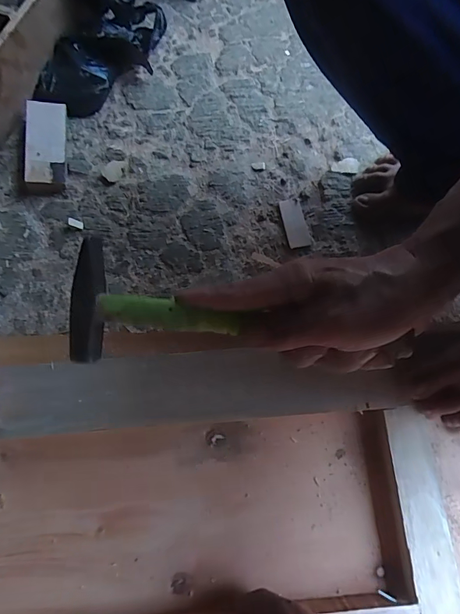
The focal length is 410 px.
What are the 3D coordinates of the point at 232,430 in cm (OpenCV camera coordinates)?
(0.2, 12.7, 42.5)

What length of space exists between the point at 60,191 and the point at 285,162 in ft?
1.048

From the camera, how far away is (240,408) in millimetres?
407

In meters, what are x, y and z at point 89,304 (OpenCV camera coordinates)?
(-0.103, -0.001, 0.303)

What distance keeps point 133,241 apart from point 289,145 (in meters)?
0.268

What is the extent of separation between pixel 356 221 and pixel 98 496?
459 mm

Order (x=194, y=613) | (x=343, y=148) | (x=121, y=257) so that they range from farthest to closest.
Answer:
(x=343, y=148), (x=121, y=257), (x=194, y=613)

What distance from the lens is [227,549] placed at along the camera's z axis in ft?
1.294

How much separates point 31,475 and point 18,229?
0.319m

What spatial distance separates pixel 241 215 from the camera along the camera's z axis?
57.4 centimetres

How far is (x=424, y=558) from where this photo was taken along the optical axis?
0.366 m

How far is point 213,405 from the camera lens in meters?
0.407

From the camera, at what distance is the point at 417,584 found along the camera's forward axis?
361 mm

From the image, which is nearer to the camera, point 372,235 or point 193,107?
point 372,235

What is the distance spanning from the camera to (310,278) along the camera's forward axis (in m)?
0.252

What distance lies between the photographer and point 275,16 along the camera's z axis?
67.4 cm

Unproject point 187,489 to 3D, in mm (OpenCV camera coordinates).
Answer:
(-42, 181, 409)

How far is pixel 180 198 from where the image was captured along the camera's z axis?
22.58 inches

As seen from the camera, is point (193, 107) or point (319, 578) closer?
point (319, 578)

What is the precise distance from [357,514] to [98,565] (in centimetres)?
25.1

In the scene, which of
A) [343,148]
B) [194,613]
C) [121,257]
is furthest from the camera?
[343,148]

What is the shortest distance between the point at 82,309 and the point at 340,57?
354 mm

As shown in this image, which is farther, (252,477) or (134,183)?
(134,183)
